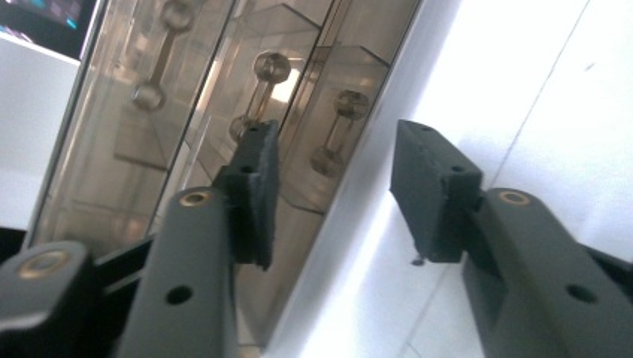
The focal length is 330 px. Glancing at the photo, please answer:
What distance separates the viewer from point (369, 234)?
13.1 cm

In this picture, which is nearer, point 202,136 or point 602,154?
point 602,154

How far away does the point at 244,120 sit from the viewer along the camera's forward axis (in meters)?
0.120

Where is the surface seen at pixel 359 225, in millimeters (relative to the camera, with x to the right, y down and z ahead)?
(18, 20, 136)

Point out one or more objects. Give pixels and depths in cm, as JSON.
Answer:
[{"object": "box", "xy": [185, 97], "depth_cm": 10.9}]

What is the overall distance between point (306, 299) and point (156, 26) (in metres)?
0.124

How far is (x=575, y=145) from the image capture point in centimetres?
8.2

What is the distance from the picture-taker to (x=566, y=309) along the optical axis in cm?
4.7

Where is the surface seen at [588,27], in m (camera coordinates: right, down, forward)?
(0.073, -0.041, 0.086)

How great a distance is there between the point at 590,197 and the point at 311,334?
0.115 m

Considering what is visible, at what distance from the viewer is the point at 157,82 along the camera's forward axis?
104 millimetres

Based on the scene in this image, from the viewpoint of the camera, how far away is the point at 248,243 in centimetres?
8.1

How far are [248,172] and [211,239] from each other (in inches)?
0.87

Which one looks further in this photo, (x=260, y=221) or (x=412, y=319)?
(x=412, y=319)

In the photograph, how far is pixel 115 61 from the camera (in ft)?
0.318

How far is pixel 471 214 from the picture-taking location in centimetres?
7.5

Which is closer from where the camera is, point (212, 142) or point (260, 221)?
point (260, 221)

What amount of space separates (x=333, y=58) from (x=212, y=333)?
11.1 cm
